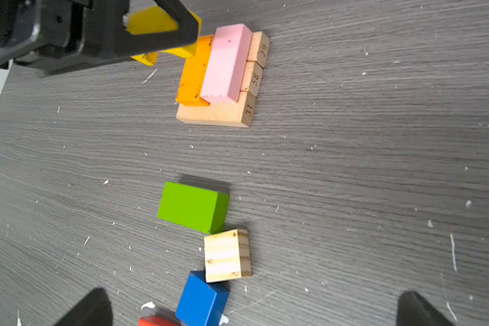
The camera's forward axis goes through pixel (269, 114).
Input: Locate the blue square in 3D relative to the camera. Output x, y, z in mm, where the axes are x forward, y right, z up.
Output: (219, -35, -116)
